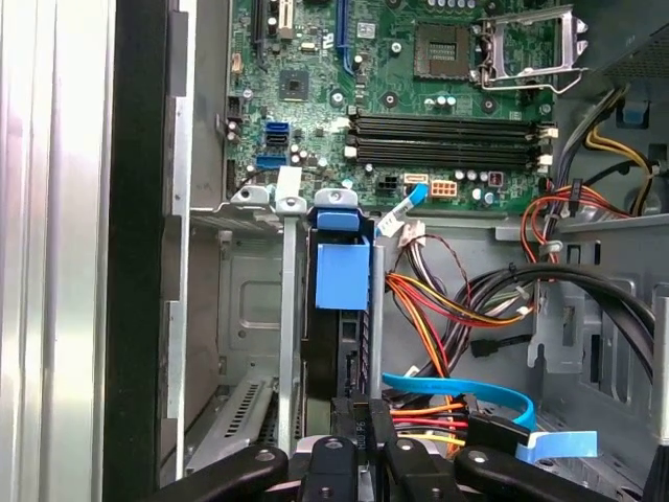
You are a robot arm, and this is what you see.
Query: I'd like the distance from the camera to the spot at pixel (325, 163). Reply in plain English.
Result: The camera is 29.9 centimetres from the spot at pixel (325, 163).
Query: Give an estimate of the distance between the spot at pixel (339, 242) and the spot at pixel (325, 163). Reply in plain English.
Result: Close to 14.4 centimetres.
Query: Tell me the distance between the camera and the spot at pixel (486, 477). Reply in plain English.
Result: Looks like 9.4 centimetres.
